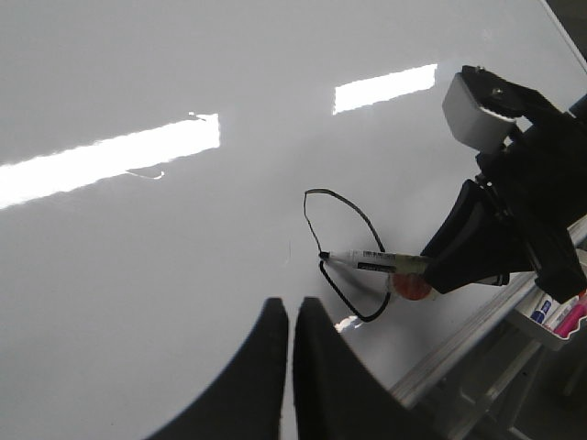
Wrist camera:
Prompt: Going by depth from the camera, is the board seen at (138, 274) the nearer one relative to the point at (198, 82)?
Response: yes

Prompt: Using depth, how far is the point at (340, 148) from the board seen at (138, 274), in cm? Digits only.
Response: 21.0

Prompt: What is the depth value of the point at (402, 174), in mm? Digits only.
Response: 435

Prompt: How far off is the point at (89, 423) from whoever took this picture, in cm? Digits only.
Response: 24.2

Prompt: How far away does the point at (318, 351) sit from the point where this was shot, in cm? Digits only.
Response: 8.5

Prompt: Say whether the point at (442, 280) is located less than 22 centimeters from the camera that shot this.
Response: no

